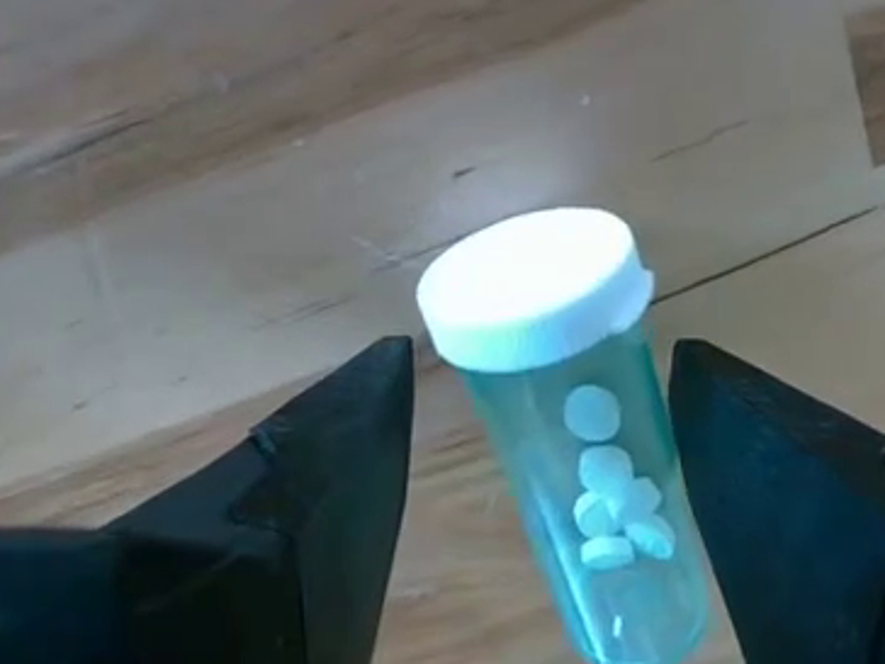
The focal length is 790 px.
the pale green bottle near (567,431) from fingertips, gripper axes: 0.001 m right; 0.002 m down; 0.011 m back.
